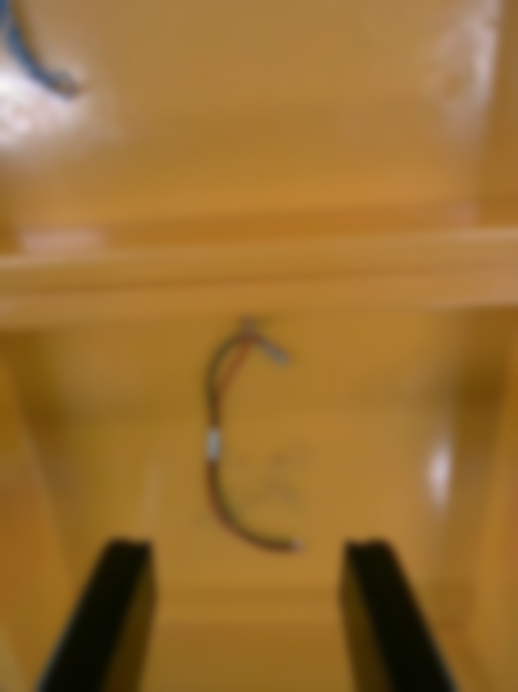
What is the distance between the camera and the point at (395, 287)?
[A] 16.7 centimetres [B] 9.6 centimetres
A
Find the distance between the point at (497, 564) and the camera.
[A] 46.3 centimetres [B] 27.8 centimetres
B
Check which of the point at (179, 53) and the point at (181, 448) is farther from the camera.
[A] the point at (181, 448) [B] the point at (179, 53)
A
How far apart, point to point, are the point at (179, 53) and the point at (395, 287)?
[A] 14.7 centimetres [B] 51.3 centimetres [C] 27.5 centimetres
A
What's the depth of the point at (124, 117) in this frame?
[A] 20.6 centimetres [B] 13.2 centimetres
A
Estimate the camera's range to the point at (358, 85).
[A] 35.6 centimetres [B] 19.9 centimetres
B
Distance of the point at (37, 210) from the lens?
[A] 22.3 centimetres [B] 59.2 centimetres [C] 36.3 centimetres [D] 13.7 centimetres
A
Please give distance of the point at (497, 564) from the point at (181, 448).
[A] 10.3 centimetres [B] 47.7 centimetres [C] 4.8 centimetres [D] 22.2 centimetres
D
